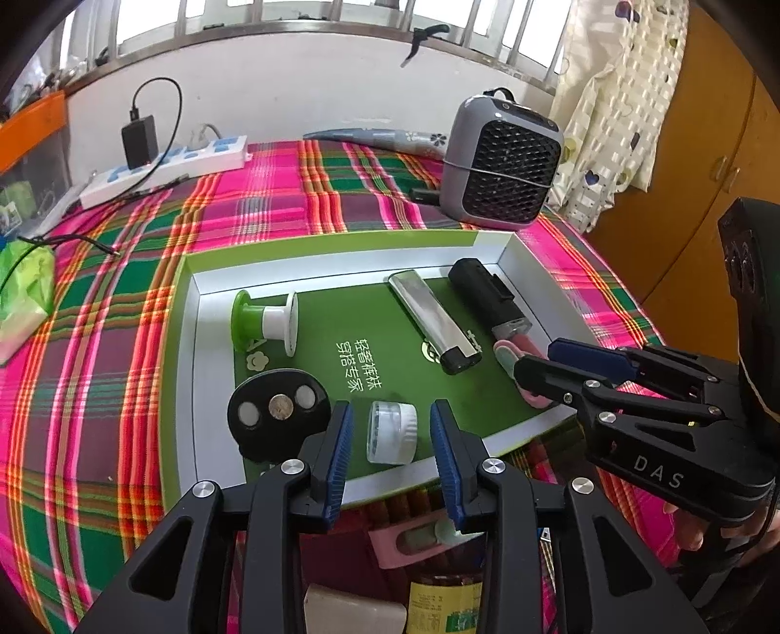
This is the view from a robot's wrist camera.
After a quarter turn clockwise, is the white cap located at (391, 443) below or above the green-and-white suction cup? Below
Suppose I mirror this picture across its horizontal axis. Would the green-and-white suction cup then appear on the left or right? Left
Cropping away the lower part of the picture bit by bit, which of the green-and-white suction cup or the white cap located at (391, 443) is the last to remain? The green-and-white suction cup
